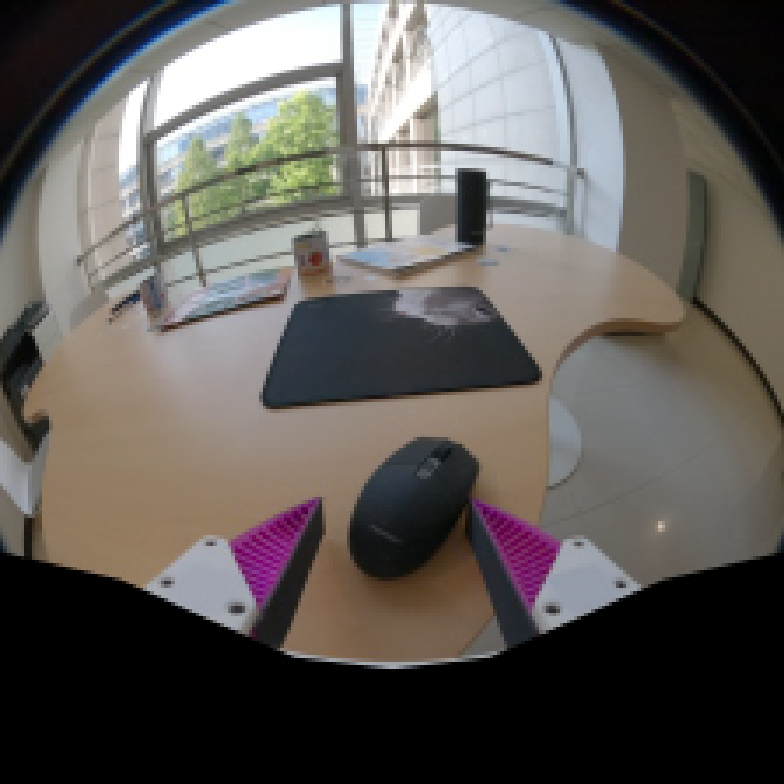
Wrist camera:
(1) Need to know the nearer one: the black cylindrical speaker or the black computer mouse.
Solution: The black computer mouse is in front.
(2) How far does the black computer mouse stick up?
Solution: It stands 46 millimetres high.
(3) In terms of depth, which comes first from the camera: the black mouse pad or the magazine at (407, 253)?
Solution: The black mouse pad.
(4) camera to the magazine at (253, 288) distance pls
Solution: Estimated at 542 millimetres.
